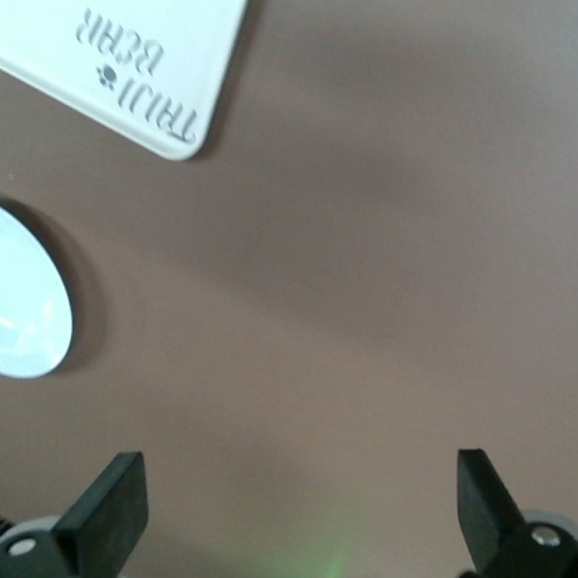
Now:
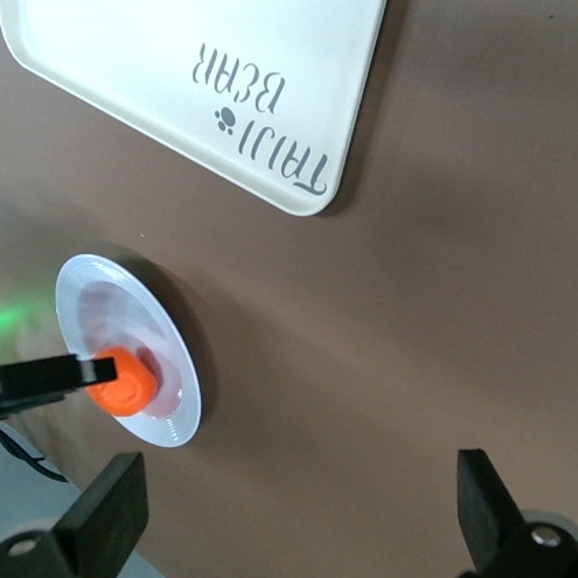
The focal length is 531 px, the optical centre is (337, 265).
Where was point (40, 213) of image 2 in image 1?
out of view
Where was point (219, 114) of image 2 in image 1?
[100, 70]
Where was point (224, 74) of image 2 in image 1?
[108, 37]
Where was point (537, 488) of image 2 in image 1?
[350, 365]
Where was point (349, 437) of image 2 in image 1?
[207, 347]
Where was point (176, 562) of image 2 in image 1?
[29, 502]
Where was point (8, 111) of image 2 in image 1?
out of view
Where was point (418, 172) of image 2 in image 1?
[268, 129]
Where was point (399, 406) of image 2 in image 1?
[250, 314]
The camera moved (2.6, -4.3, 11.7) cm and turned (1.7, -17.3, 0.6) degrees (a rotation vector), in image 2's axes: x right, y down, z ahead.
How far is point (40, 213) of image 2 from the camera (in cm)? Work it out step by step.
Same point in image 1: out of view, so can't triangulate
Estimated depth ≈ 59.9 cm
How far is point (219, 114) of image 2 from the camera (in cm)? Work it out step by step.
Same point in image 1: (100, 70)
Lens distortion: small
Corrected for the turn = (100, 70) rotated by (-1.7, 17.3, -0.6) degrees = (274, 104)
Parallax in x = 274 - 219 = 55 px
Pixels from centre = 274 - 337 = -63 px
Depth = (focal length × move right - pixels from centre × move ahead) / parallax = (531 × 2.6 - (-63) × 11.7) / 55 = (1380.6 - (-737.1)) / 55 = 2117.7 / 55 = 38.5 cm
